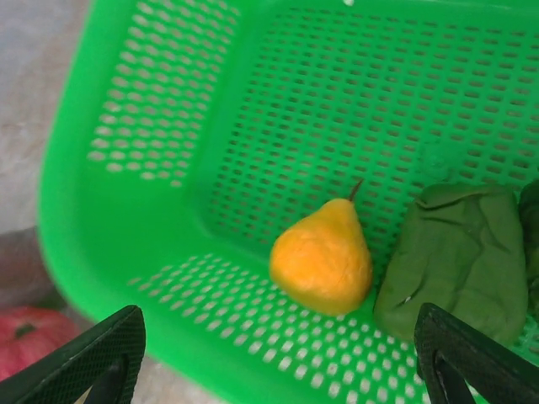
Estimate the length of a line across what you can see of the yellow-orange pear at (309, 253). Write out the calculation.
Physical size ≈ 5.1 cm
Endpoints: (270, 259), (366, 246)
Apparent size = sqrt((366 - 270)^2 + (259 - 246)^2) = 97 px
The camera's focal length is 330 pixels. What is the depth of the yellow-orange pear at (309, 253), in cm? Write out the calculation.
Depth = focal length * physical size / apparent size = 330 * 5.1 / 97 = 17.4 cm
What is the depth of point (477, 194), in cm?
14.1
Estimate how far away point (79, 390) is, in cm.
6.6
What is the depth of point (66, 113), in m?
0.171
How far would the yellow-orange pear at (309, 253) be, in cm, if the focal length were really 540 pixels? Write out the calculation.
Depth = focal length * physical size / apparent size = 540 * 5.1 / 97 = 28.4 cm
